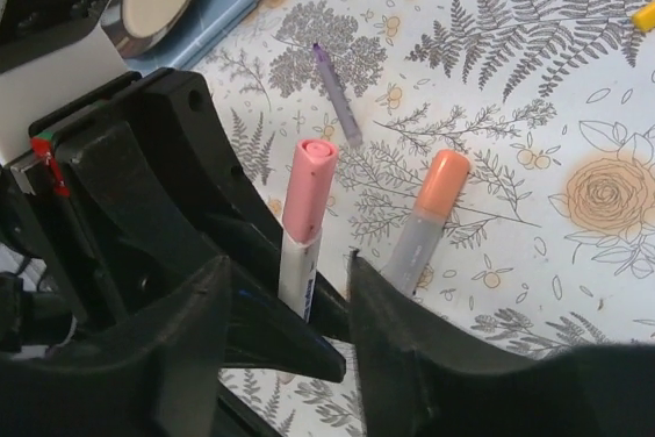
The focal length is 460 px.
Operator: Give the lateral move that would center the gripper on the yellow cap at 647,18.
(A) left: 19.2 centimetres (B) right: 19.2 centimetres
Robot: B
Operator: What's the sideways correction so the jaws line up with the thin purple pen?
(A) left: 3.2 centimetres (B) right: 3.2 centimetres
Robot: B
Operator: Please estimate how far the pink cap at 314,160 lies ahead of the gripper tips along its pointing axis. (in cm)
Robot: 1.0 centimetres
